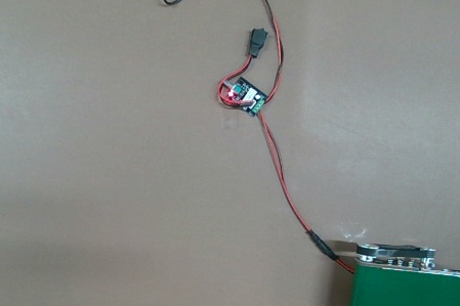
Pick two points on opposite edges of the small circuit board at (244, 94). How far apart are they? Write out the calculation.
Actual size ≈ 5.0 cm
Opposite edges: (232, 86), (262, 107)
Apparent size = √((262 − 232)² + (107 − 86)²) = 37 px
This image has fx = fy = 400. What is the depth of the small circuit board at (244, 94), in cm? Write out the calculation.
Distance from the camera = focal length × actual size ÷ apparent size = 400 × 5.0 ÷ 37 = 54.1 cm
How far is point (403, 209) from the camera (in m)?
0.59
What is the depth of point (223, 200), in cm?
58.6
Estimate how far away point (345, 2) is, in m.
0.55
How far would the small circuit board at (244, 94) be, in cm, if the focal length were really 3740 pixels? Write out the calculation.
Distance from the camera = focal length × actual size ÷ apparent size = 3740 × 5.0 ÷ 37 = 505.4 cm
